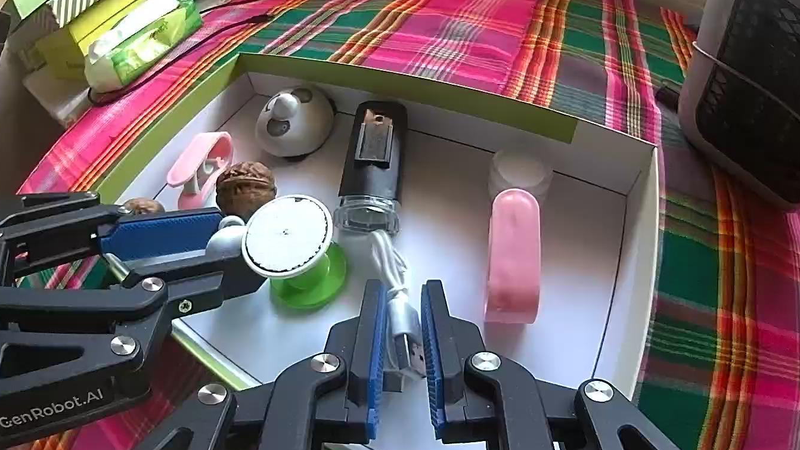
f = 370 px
the green-based disc stand measured length:
2 inches
measured depth of the green-based disc stand:
5 inches
